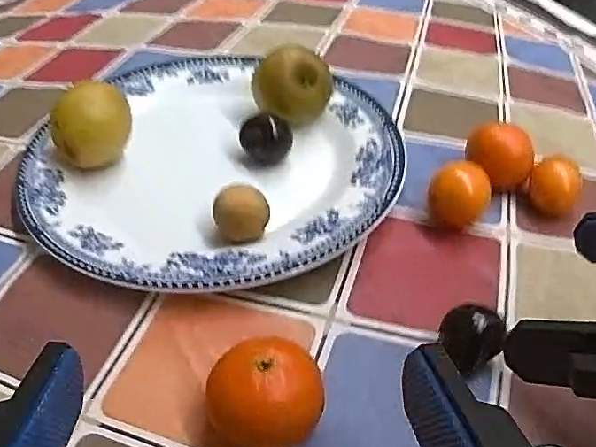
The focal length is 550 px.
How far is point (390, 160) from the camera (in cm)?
28.2
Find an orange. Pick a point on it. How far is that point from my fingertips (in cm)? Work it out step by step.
Where the fingertips would meet: pixel (242, 353), depth ≈ 13.1 cm
Orange: pixel (265, 393), depth ≈ 16.4 cm
Forward = object depth − fingertip depth = 16.4 − 13.1 = 3.3 cm
Right of the fingertips ≈ 0.7 cm
Down from the fingertips ≈ 2.2 cm
Total distance = √(forward² + right² + down²) = √(3.3² + 0.7² + 2.2²) = 4.0 cm
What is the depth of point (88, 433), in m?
0.185
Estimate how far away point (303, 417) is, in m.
0.165
